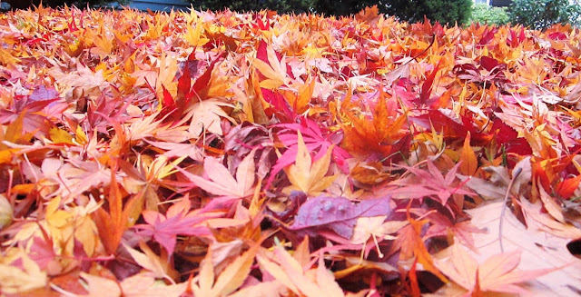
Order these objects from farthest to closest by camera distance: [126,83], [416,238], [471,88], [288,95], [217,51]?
[217,51] > [471,88] > [126,83] > [288,95] > [416,238]

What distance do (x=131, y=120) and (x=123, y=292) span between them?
40 cm

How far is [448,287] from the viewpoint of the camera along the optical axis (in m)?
0.39

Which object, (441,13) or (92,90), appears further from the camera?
(441,13)

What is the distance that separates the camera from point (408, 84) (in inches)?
38.7

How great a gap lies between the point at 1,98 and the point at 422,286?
2.64 feet

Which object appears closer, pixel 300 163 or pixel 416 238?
pixel 416 238

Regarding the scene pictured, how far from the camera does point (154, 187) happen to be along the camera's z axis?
1.68ft

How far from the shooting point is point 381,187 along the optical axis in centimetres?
52

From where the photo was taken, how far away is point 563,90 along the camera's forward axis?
94 centimetres

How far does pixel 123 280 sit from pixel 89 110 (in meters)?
0.38

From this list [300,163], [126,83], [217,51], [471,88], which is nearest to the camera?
[300,163]

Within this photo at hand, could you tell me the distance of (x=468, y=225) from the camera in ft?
1.50

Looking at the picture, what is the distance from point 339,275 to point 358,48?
1153mm

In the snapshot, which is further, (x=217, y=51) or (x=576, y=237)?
(x=217, y=51)

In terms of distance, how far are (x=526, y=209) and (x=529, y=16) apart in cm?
1218

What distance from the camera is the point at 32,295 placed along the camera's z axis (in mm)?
335

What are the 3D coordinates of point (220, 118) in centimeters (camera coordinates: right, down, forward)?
(-12, -5, 69)

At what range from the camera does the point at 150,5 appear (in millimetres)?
11266

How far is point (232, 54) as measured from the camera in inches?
49.0

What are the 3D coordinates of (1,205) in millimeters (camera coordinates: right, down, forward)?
(-304, 60, 434)

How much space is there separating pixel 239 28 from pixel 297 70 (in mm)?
956

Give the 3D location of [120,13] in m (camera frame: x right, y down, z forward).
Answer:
(-1.10, -0.87, 2.66)
